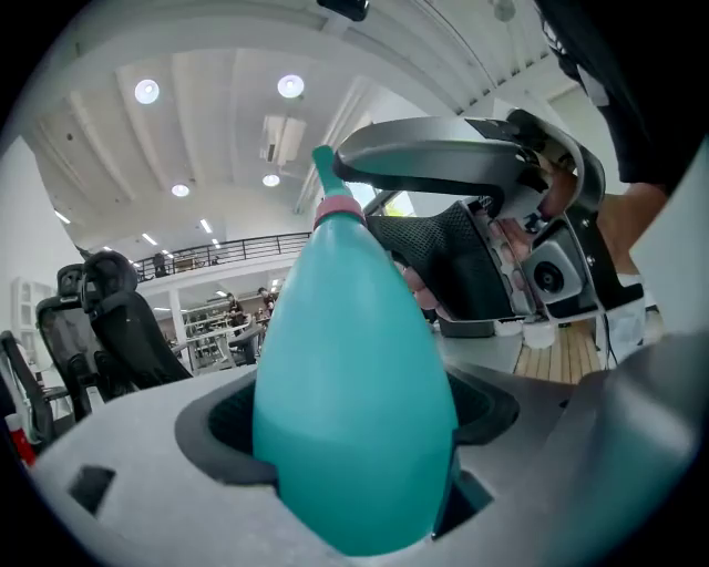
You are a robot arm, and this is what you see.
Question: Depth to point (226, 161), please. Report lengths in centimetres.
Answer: ~359 cm

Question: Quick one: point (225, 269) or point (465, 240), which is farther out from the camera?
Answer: Point (225, 269)

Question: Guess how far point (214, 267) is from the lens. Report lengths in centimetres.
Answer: ~411 cm

